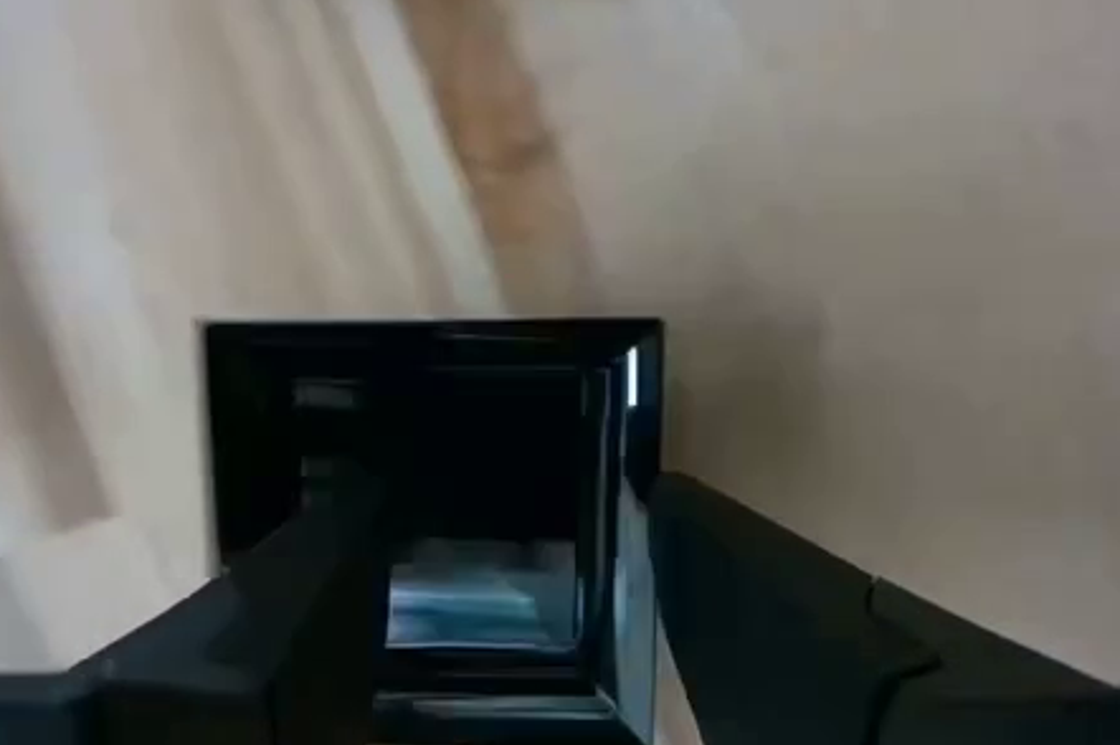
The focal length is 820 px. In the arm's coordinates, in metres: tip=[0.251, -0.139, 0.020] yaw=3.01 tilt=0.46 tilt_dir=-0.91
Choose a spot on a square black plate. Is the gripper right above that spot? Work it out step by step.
Square black plate: at (490, 416)
Spot straight below the gripper: (553, 499)
Gap right in the picture ~ -0.009 m
Gap up in the picture ~ 0.012 m
Picture right, in the arm's axes = (cos(yaw), sin(yaw)) = (cos(3.01), sin(3.01)) = (-0.991, 0.131)
Picture up, in the arm's axes = (-sin(yaw), cos(yaw)) = (-0.131, -0.991)
Move = gap right * picture right + gap up * picture up = -0.009 * (-0.991, 0.131) + 0.012 * (-0.131, -0.991) = (0.007, -0.013) m
Goal = tip + move = (0.251, -0.139) + (0.007, -0.013) = (0.258, -0.152) m
Length of the move = sqrt(0.007**2 + (-0.013)**2) = 0.015 m
Lined up (within 0.02 m)? 0.015 < 0.02, so yes
